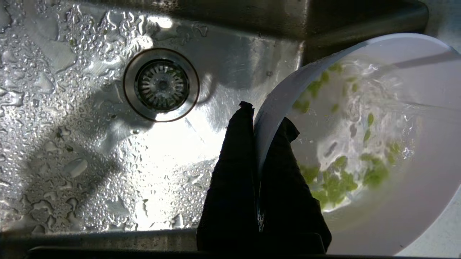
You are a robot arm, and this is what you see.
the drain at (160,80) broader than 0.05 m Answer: yes
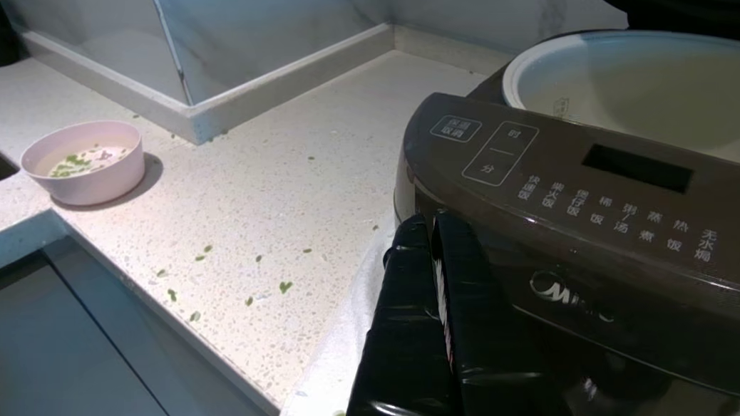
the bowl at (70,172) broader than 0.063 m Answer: yes
